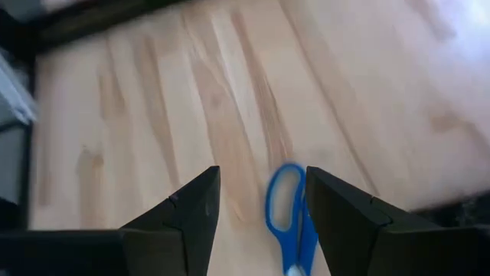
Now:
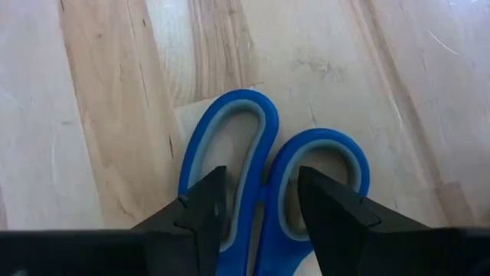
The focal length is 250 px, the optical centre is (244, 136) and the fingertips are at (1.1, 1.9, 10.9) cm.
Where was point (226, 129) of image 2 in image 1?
[283, 183]
